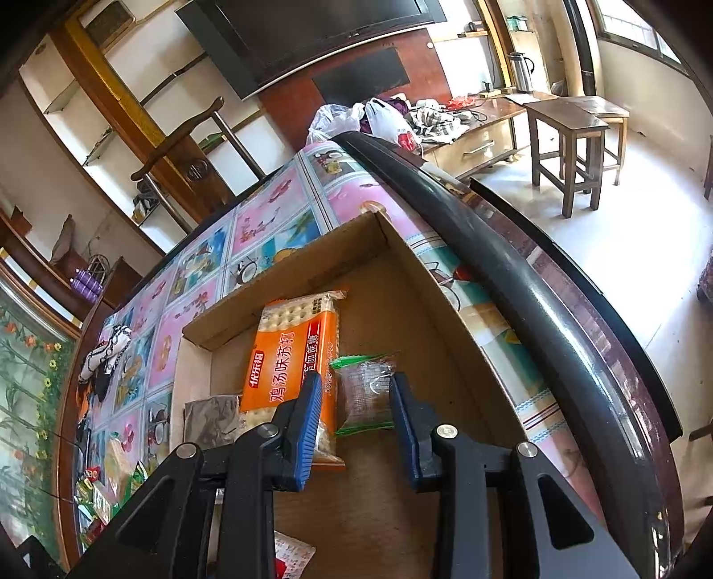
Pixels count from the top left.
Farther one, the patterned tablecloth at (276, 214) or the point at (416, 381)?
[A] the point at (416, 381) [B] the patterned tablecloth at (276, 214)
B
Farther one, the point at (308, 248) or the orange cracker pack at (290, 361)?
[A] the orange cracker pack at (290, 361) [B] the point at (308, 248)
B
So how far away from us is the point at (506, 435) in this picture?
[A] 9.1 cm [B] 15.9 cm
A
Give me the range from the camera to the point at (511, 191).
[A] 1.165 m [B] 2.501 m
A
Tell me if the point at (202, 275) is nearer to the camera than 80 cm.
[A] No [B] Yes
B
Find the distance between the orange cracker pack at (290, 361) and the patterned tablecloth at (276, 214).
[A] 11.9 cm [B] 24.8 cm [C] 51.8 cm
B
